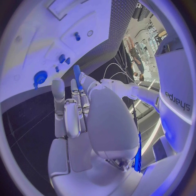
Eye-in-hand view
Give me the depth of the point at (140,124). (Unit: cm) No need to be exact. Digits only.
254
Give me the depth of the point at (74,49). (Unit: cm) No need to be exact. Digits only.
17
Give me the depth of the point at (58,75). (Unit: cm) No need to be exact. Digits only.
26
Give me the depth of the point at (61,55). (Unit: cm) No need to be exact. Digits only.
15
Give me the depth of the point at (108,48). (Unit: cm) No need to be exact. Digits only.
32
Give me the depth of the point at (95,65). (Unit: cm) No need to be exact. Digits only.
51
